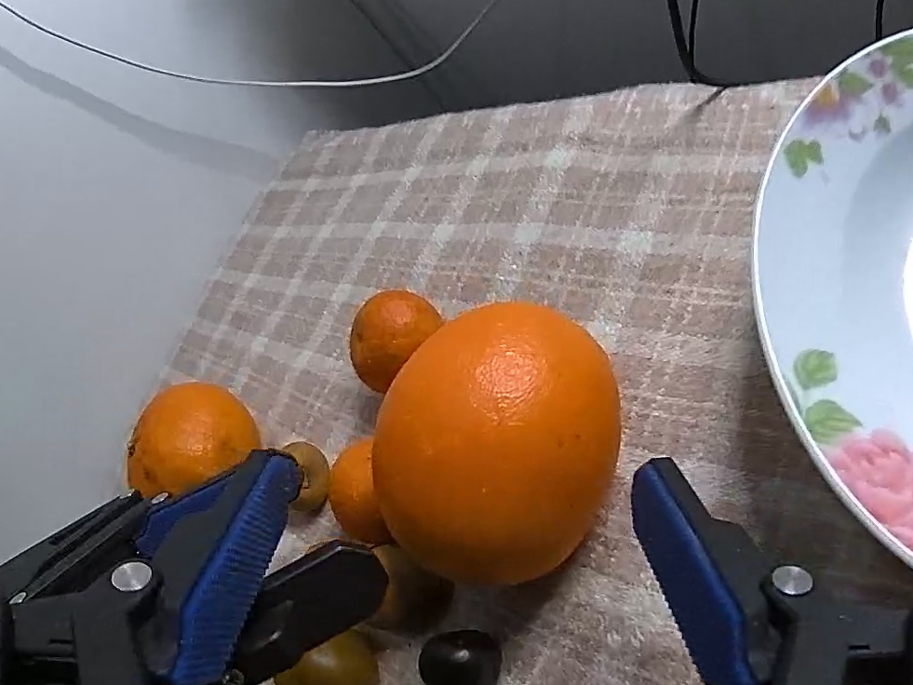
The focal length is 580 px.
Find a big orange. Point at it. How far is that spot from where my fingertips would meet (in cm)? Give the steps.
Where the fingertips would meet: pixel (460, 474), depth ≈ 12.9 cm
Big orange: pixel (498, 439), depth ≈ 12.2 cm
Ahead = object depth - fingertip depth = 12.2 - 12.9 = -0.7 cm
Right of the fingertips ≈ 0.8 cm
Down from the fingertips ≈ -1.0 cm
Straight-line distance = sqrt(ahead^2 + right^2 + down^2) = sqrt((-0.7)^2 + 0.8^2 + (-1.0)^2) = 1.5 cm
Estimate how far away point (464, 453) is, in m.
0.124
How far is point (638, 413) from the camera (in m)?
0.164
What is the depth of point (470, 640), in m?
0.138
